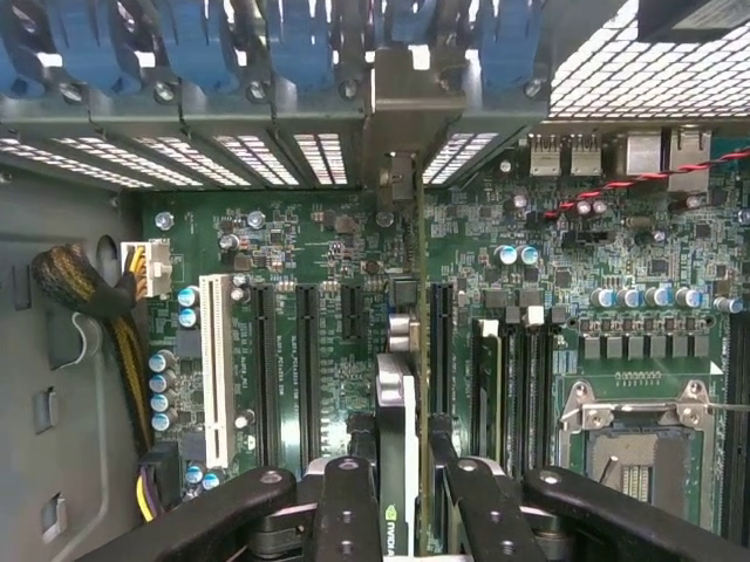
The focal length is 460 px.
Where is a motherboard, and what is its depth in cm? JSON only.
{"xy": [577, 328], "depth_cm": 21.7}
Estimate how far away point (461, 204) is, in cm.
21.3
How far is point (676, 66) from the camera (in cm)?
12.7
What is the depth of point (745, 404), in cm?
21.7
